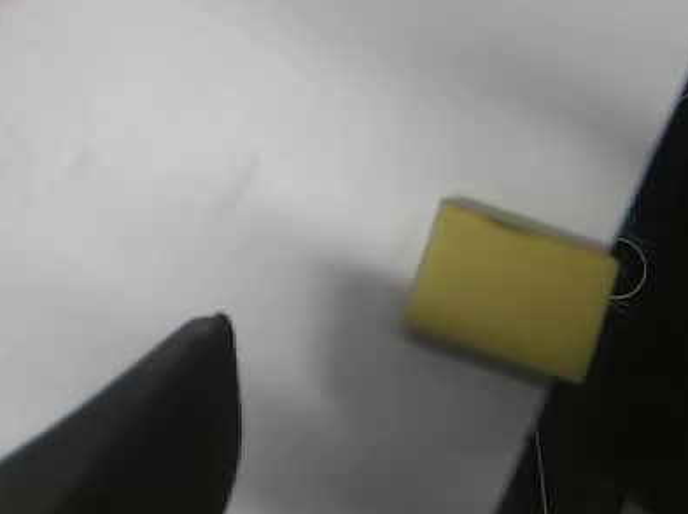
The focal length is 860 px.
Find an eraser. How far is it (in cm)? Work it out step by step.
Pixel: (513, 291)
Edges: (422, 260), (601, 321)
Apparent size = √((601 - 422)² + (321 - 260)²) = 189 px
Physical size ≈ 3.1 cm
Distance = focal length · physical size / apparent size = 860 · 3.1 / 189 = 14.1 cm
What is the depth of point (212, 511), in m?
0.110
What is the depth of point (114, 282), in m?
0.153
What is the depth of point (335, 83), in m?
0.153
